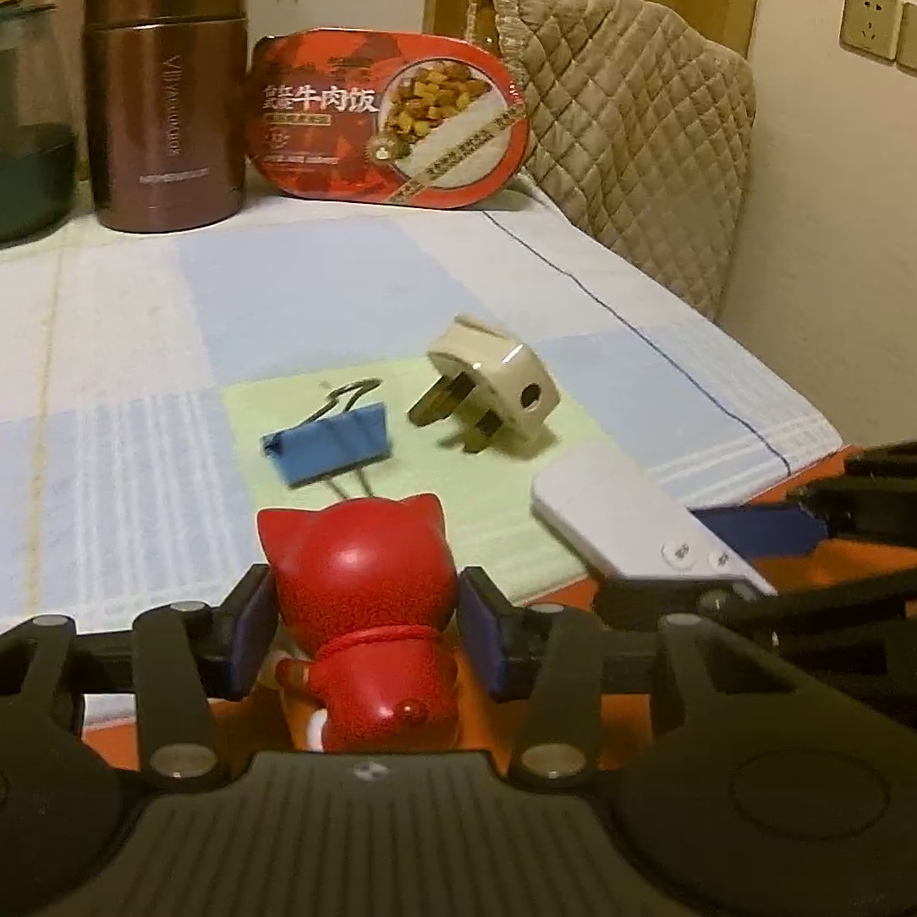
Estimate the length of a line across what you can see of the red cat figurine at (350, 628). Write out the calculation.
Physical span ≈ 3.6 cm
Endpoints: (292, 636), (450, 617)
Span in the image = √((450 − 292)² + (636 − 617)²) = 159 px
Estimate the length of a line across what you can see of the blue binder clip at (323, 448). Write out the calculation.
Physical span ≈ 4.3 cm
Endpoints: (283, 475), (385, 407)
Span in the image = √((385 − 283)² + (475 − 407)²) = 123 px
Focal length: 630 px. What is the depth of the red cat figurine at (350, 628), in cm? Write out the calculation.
Distance from the camera = focal length × physical span ÷ span in the image = 630 × 3.6 ÷ 159 = 14.3 cm
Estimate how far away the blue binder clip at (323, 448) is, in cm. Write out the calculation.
Distance from the camera = focal length × physical span ÷ span in the image = 630 × 4.3 ÷ 123 = 22.0 cm
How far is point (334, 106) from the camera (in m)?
0.41
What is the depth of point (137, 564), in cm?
18.3
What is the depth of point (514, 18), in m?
0.45
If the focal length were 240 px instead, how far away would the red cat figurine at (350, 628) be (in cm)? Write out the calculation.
Distance from the camera = focal length × physical span ÷ span in the image = 240 × 3.6 ÷ 159 = 5.4 cm
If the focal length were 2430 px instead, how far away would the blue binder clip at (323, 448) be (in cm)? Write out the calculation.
Distance from the camera = focal length × physical span ÷ span in the image = 2430 × 4.3 ÷ 123 = 85.0 cm
